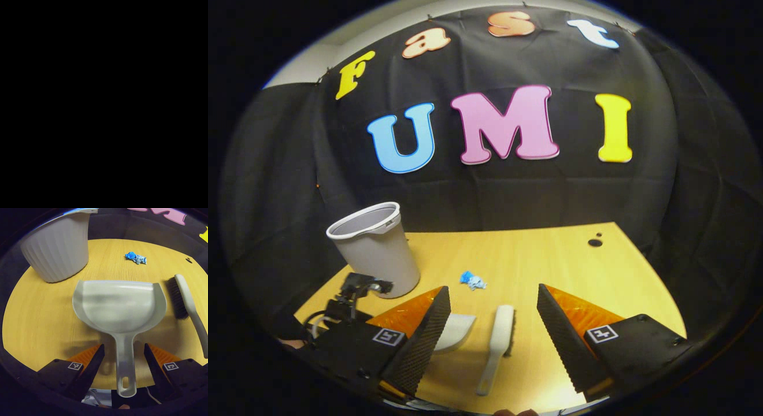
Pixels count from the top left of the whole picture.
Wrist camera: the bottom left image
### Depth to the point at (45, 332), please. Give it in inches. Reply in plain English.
The z-distance from the camera to the point at (45, 332) is 7.3 in.

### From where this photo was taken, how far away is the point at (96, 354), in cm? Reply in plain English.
The z-distance from the camera to the point at (96, 354) is 10.9 cm.

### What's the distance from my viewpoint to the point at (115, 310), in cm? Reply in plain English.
From where the picture was taken, the point at (115, 310) is about 18.0 cm away.

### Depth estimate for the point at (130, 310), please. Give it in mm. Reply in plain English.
The z-distance from the camera to the point at (130, 310) is 175 mm.

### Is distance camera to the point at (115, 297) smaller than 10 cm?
no

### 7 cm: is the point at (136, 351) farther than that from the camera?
yes

